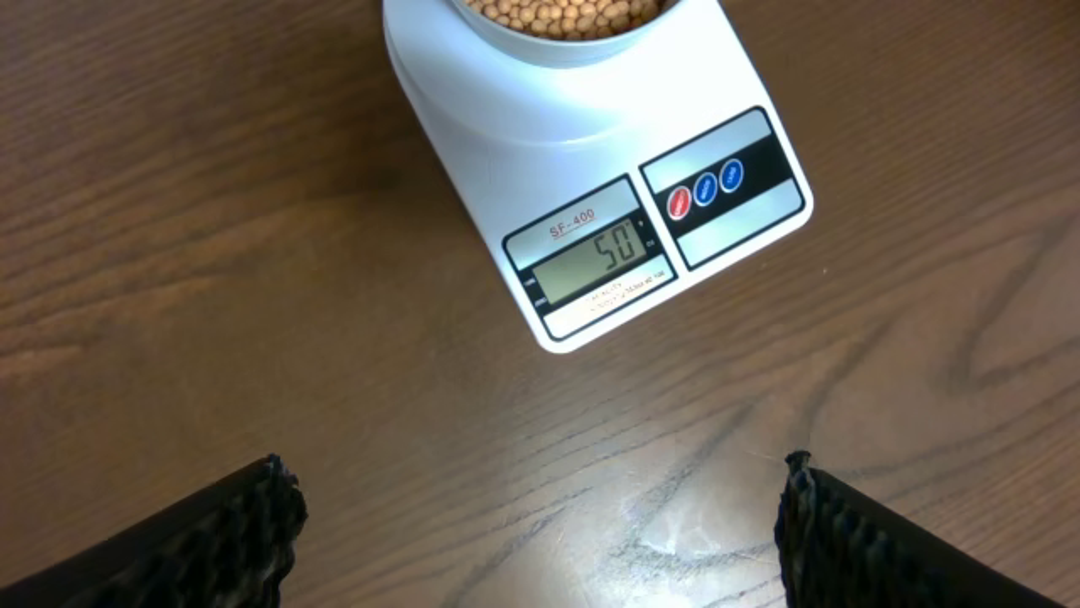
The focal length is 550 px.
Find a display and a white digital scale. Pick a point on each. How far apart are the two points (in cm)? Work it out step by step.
Display: at (613, 247), depth ≈ 25.7 cm
White digital scale: at (616, 152), depth ≈ 25.4 cm
Gap across the image ≈ 4.3 cm
Depth gap = 25.7 - 25.4 = 0.3 cm
Total distance = √(gap across the image² + depth gap²) = √(4.3² + 0.3²) = 4.3 cm
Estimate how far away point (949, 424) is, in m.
0.281
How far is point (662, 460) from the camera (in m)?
0.273
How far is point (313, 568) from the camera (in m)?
0.264
